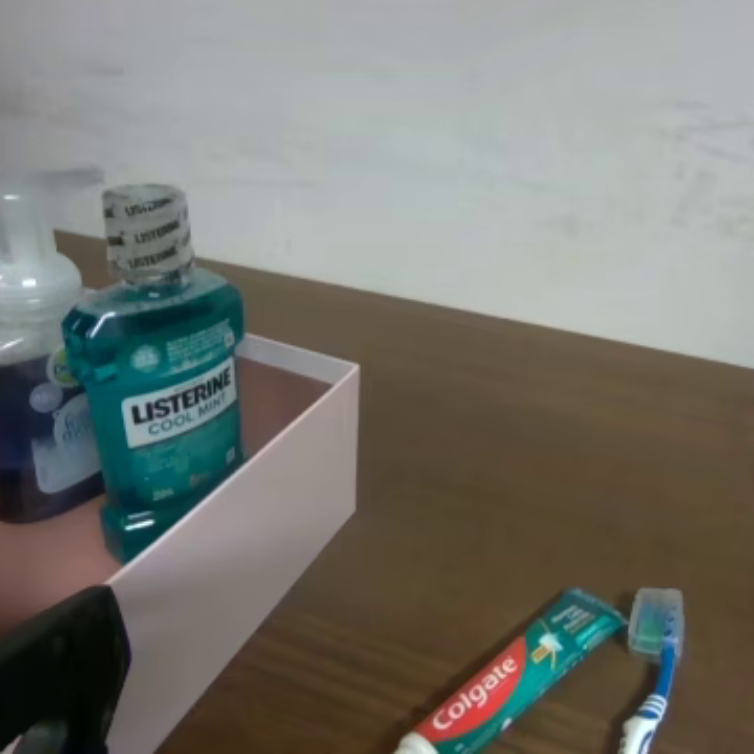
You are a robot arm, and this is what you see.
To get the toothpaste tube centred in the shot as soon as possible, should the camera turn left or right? right
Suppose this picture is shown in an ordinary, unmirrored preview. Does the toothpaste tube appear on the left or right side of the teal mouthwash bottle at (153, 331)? right
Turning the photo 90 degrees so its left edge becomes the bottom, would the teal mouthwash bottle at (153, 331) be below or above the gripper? below
